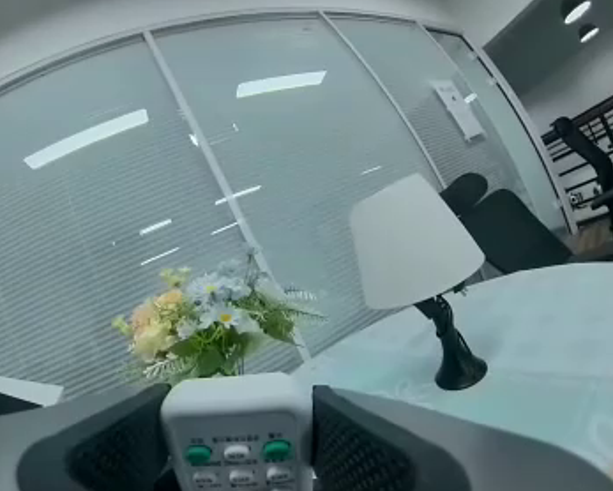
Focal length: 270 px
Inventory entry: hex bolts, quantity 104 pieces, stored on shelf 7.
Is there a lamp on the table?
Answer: Yes, there is.
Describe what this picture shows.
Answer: A gripper holds a white remote control in front of a table with a lamp, with a bunch of flowers nearby and a glass partition with blinds behind.
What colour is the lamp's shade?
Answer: The lampshade is white.
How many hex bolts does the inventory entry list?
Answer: 104 pieces
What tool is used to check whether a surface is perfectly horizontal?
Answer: A spirit level
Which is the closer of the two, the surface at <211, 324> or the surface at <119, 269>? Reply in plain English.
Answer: The nearer to the camera, of the surface at <211, 324> and the surface at <119, 269>, is the surface at <211, 324>.
